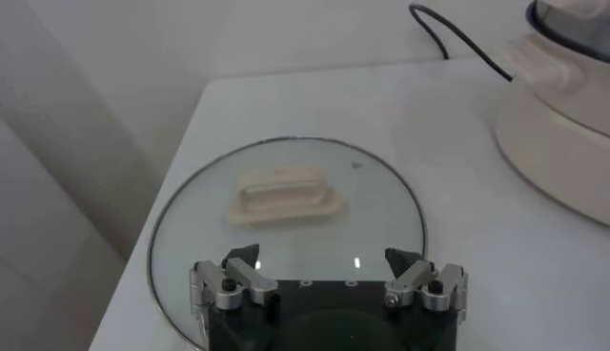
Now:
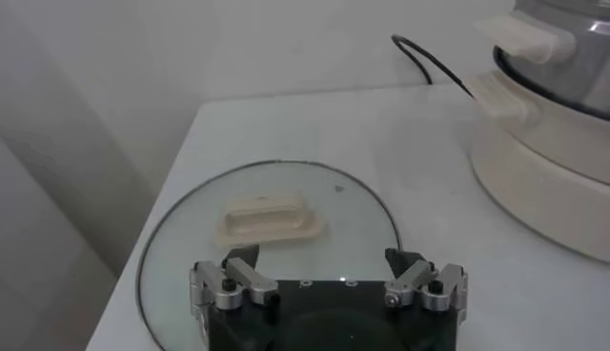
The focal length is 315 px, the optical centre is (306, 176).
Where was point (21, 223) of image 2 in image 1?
[26, 205]
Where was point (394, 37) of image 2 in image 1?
[412, 6]
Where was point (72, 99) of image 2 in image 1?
[74, 77]
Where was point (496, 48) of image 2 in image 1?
[530, 7]
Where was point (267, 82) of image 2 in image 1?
[276, 58]
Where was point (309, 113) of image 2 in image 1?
[321, 89]
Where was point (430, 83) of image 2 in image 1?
[447, 58]
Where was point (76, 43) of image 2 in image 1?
[76, 16]
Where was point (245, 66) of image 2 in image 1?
[253, 40]
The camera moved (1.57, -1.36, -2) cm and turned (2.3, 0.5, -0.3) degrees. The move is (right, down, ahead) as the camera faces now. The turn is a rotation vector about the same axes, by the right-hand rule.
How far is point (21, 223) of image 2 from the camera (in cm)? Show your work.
Same point in image 1: (26, 205)
Lens distortion: small
Corrected for the turn = (26, 205) rotated by (-2.3, -0.5, 0.3) degrees = (20, 217)
Shift in y = 217 - 223 = -6 px, too small to triangulate
Estimated depth ≈ 52.2 cm
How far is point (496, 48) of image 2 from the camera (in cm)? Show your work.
Same point in image 1: (530, 7)
Lens distortion: small
Corrected for the turn = (530, 7) rotated by (-2.3, -0.5, 0.3) degrees = (522, 25)
Shift in x = 522 - 496 = 26 px
Pixels from centre = 522 - 306 = 216 px
Depth = (focal length * move right - pixels from centre * move ahead) / shift = (315 * 1.57 - 216 * (-2)) / 26 = (494.55 - (-432)) / 26 = 926.55 / 26 = 35.6 cm
